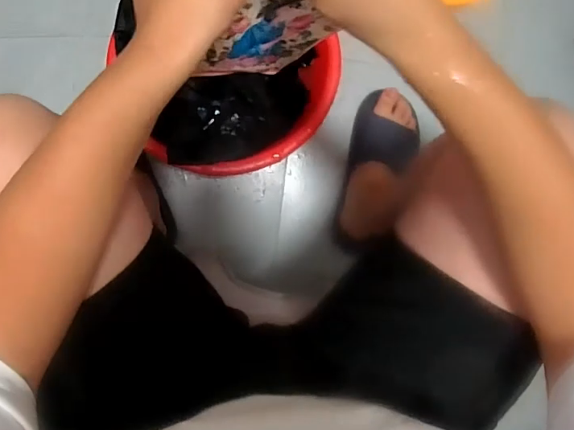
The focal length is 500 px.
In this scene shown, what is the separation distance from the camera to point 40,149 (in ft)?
0.92

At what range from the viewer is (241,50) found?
1.494 feet

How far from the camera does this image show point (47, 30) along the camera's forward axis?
2.425 feet

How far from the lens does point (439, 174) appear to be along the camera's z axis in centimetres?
42.0

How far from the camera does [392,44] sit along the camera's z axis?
271 millimetres

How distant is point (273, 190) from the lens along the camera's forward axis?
2.946 feet

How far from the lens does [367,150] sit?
79.7 cm

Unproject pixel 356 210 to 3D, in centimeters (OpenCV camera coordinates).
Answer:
(10.8, -0.9, 77.7)

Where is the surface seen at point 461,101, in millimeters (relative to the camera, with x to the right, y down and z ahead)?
(102, -69, 275)

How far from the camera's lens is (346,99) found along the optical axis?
0.94 metres

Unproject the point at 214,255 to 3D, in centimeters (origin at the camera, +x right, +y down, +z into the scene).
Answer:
(-12.2, 6.8, 83.3)

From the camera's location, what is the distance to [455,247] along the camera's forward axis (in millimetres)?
400
